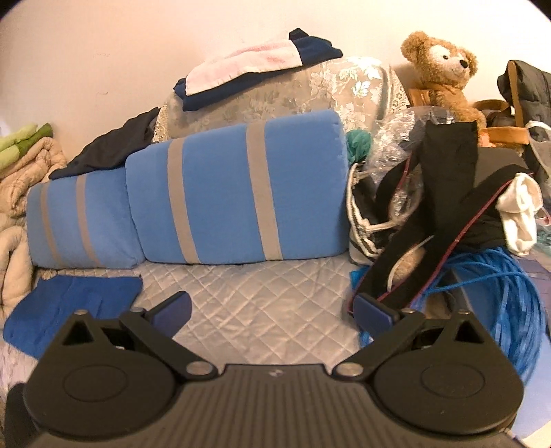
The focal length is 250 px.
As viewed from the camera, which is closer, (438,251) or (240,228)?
(438,251)

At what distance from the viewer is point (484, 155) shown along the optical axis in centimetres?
39.8

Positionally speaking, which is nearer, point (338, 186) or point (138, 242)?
point (338, 186)

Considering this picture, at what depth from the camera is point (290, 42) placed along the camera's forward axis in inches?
21.08

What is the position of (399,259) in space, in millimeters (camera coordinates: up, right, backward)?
(-50, 236, -439)

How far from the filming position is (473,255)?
12.53 inches

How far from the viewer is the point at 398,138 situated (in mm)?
486

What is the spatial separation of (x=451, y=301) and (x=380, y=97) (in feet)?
1.716

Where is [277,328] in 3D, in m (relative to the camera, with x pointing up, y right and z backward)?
(-0.189, 0.007, -0.480)

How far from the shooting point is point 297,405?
0.147ft

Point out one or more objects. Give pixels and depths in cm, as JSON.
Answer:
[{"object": "black bag", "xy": [444, 213], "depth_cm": 37.6}, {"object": "bare quilt", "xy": [261, 303], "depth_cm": 53.3}]

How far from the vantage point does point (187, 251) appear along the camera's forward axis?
2.146 ft

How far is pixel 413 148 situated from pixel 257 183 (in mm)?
351

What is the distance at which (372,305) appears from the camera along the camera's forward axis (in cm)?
10.8

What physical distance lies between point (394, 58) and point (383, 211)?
1.939ft

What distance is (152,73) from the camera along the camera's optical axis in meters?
0.747

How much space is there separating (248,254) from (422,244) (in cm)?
40.1

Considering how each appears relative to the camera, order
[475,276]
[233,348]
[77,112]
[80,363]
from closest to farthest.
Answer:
1. [80,363]
2. [475,276]
3. [233,348]
4. [77,112]
